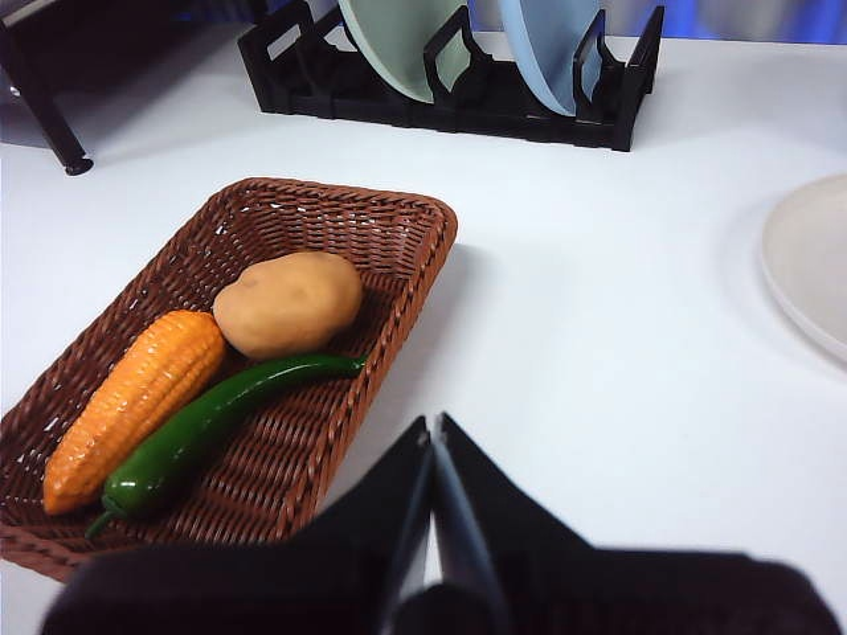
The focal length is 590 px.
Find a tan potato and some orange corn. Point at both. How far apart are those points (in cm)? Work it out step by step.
Tan potato: at (287, 304), depth: about 35.5 cm
Orange corn: at (133, 409), depth: about 33.2 cm
Offset across the image: about 9.9 cm
Depth offset = 35.5 - 33.2 = 2.3 cm
Straight-line distance = sqrt(offset across the image^2 + depth offset^2) = sqrt(9.9^2 + 2.3^2) = 10.2 cm
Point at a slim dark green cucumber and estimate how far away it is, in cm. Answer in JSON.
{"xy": [217, 425], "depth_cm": 33.7}
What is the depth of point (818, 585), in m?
0.283
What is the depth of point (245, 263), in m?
0.463
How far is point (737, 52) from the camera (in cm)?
64.7
